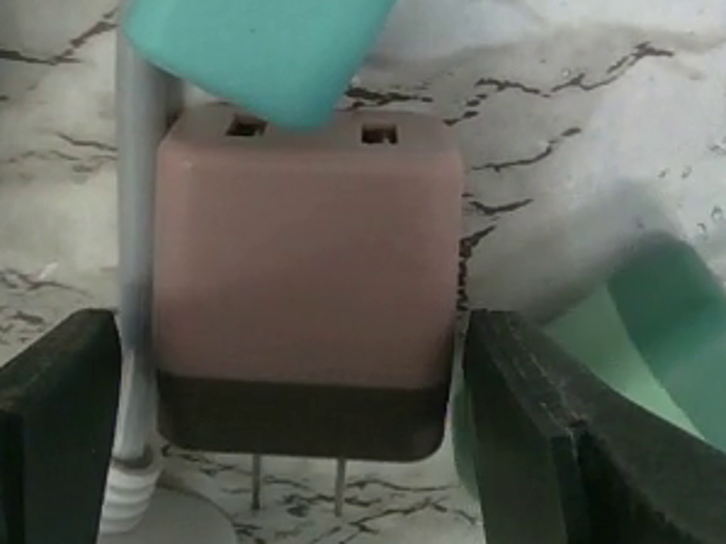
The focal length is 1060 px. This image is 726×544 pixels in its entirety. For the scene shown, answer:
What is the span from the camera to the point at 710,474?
0.290 feet

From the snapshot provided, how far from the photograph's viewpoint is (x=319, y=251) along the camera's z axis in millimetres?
135

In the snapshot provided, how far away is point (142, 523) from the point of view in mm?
170

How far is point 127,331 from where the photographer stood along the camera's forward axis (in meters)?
0.149

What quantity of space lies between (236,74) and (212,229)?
0.027 metres

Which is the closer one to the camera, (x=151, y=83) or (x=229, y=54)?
(x=229, y=54)

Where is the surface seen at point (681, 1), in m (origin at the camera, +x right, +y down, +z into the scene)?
(0.045, -0.039, 0.149)

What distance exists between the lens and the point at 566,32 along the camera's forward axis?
15.1 cm

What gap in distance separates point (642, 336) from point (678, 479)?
0.200ft

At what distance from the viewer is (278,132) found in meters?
0.138

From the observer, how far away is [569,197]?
0.527 ft

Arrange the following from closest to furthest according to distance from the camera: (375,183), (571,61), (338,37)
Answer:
(338,37) → (375,183) → (571,61)

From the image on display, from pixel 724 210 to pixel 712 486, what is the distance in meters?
0.085

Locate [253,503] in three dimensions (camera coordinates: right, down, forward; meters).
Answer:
(-0.019, 0.039, 0.183)

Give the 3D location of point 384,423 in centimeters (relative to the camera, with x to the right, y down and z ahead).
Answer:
(0.3, 2.0, 14.3)

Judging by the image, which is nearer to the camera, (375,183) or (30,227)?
(375,183)

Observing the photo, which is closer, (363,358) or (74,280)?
(363,358)

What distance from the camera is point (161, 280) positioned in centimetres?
13.7

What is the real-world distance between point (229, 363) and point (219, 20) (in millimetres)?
48

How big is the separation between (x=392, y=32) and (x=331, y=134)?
23 millimetres

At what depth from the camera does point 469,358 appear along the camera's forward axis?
0.487 feet

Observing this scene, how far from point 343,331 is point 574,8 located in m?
0.057

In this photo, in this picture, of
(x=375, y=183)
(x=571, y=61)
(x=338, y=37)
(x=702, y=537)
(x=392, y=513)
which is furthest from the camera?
(x=392, y=513)
